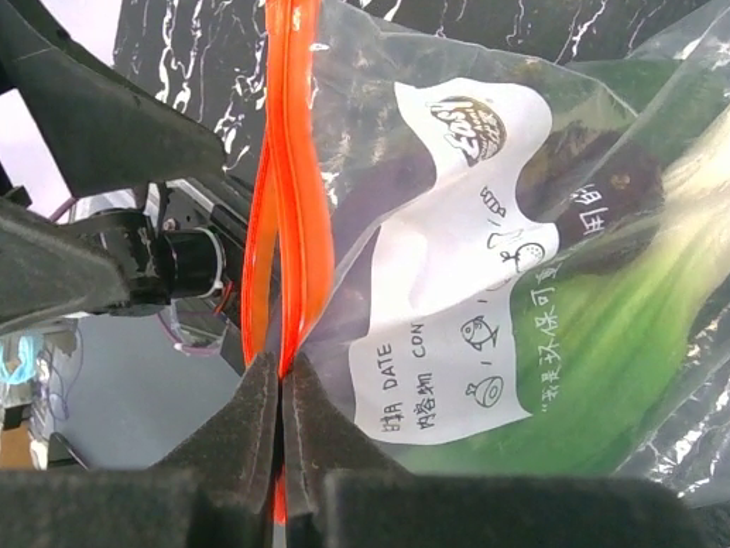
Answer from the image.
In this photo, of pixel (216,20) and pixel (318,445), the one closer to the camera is pixel (318,445).
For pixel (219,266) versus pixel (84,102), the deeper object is pixel (219,266).
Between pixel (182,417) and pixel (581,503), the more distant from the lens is pixel (182,417).
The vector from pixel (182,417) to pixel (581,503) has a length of 0.653 m.
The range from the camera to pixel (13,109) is 0.651 m.
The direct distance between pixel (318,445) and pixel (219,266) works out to 0.474 m.
